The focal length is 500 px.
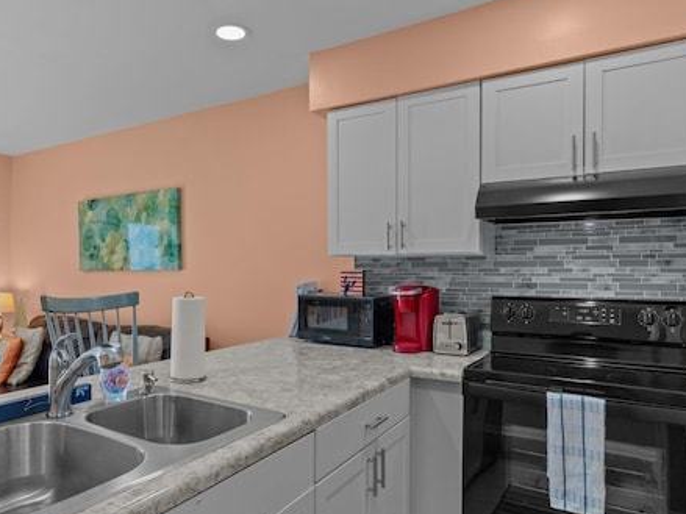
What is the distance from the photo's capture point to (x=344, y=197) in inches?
101

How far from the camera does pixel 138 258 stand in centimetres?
381

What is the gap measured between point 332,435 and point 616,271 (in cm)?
148

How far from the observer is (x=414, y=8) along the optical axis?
2.28 meters

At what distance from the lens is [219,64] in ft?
9.01

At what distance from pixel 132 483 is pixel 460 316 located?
1.72 metres

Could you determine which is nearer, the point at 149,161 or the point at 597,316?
the point at 597,316

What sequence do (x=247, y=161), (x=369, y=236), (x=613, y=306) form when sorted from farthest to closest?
(x=247, y=161) > (x=369, y=236) > (x=613, y=306)

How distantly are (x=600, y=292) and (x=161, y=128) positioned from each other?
3.11 meters

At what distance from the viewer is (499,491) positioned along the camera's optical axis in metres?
1.76

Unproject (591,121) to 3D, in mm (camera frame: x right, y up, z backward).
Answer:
(944, 522, -2064)

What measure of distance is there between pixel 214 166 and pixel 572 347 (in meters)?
2.48

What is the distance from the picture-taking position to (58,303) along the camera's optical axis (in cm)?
189

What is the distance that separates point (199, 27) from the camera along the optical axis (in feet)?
7.65

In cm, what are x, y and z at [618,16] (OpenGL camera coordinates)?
(101, 90, -202)

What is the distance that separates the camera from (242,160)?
3.33 metres

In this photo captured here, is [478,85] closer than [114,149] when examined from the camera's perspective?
Yes

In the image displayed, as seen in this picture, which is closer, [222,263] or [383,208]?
[383,208]

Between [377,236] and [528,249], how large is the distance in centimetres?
69

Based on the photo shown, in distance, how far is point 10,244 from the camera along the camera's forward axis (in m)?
4.65

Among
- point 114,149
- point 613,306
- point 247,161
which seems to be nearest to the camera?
point 613,306

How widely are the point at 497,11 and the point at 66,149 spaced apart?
377 cm

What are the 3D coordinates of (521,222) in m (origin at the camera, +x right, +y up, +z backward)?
(0.80, 0.16, -2.40)
